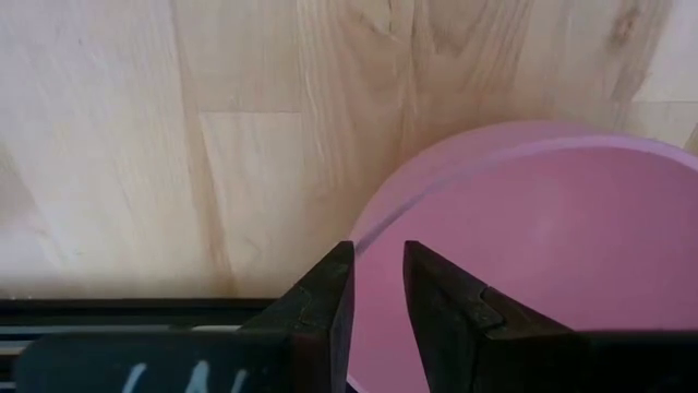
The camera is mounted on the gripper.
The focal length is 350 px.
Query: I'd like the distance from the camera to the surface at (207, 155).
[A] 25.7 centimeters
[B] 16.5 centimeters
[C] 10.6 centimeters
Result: [B]
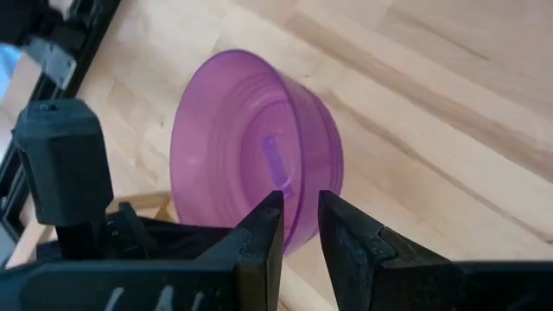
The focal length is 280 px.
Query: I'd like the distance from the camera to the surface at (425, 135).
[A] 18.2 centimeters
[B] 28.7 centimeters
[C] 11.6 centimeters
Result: [B]
